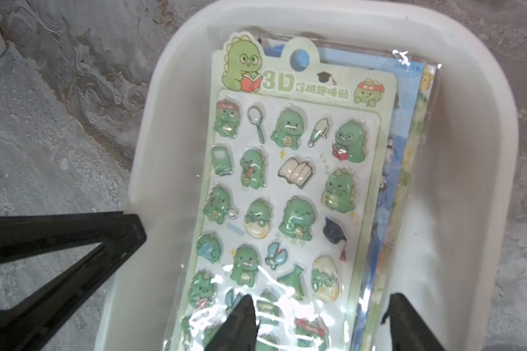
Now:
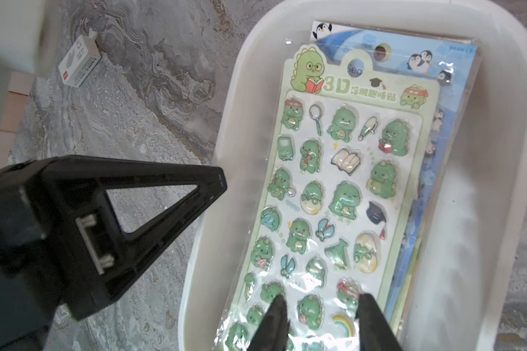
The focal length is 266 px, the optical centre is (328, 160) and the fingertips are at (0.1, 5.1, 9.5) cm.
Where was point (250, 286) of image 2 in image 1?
[189, 333]
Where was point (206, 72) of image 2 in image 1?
[145, 72]
